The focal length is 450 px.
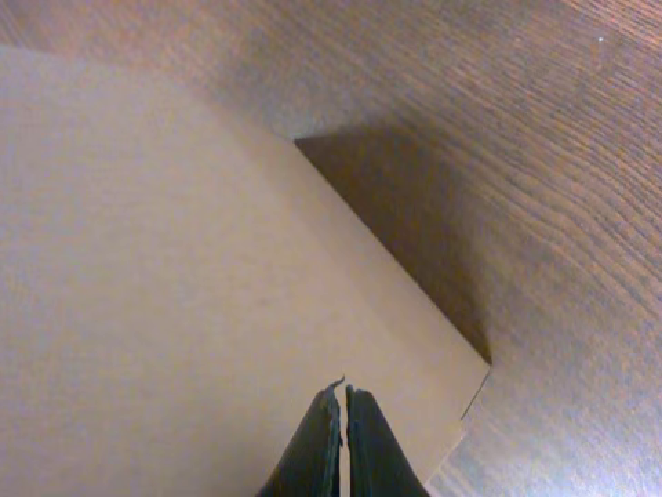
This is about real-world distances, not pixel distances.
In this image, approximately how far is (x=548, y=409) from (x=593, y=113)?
155 millimetres

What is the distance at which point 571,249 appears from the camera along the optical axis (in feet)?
0.744

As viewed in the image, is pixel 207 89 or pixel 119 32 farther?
pixel 119 32

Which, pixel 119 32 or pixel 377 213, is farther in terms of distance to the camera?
pixel 119 32

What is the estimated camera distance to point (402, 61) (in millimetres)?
272

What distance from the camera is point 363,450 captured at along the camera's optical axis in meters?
0.066

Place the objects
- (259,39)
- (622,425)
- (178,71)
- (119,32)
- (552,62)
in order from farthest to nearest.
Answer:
(119,32)
(178,71)
(259,39)
(552,62)
(622,425)

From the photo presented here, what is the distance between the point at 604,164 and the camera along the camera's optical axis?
0.222 meters

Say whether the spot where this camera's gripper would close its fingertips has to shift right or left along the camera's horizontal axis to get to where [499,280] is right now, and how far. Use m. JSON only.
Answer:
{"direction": "right", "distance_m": 0.090}

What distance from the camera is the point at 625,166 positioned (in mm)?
218

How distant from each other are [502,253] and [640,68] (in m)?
0.114

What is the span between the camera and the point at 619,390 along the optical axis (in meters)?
0.215

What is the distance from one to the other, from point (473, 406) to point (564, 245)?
101 mm

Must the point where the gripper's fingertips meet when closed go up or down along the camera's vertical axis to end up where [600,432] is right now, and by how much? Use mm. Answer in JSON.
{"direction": "down", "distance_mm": 58}

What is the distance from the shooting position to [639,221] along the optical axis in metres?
0.214

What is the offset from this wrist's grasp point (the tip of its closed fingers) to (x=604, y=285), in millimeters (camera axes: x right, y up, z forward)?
(135, 16, 125)

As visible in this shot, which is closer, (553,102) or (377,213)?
(553,102)

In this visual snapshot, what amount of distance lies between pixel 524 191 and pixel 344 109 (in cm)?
12.3

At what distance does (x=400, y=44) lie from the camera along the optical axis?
0.895 feet

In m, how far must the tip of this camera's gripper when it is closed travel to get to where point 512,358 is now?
0.173

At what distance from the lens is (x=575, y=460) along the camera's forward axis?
0.222m

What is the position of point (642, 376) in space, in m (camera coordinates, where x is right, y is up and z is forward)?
(0.152, -0.062, 0.211)

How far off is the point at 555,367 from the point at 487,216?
0.286 feet

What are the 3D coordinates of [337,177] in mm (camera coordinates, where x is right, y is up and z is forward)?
(4, 46, 289)

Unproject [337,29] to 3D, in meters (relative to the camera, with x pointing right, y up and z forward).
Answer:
(0.004, 0.144, 0.293)

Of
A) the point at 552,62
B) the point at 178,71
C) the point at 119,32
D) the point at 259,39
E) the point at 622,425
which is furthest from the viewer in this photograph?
the point at 119,32

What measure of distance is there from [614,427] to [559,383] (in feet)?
0.103
